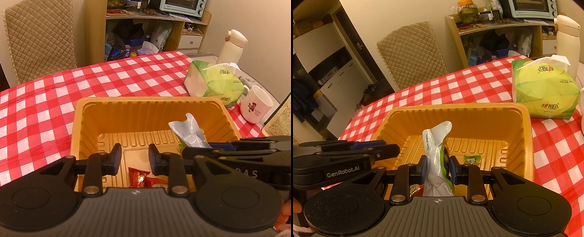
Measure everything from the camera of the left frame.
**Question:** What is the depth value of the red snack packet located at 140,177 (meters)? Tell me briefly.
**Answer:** 0.207 m from the camera.

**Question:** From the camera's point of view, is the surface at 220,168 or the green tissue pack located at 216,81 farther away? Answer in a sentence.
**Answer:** It's the green tissue pack located at 216,81.

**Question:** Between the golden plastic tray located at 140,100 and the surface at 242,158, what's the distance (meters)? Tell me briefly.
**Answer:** About 0.176 m apart.

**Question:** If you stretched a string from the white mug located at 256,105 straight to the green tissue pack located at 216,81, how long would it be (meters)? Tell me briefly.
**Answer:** Looks like 0.141 m.

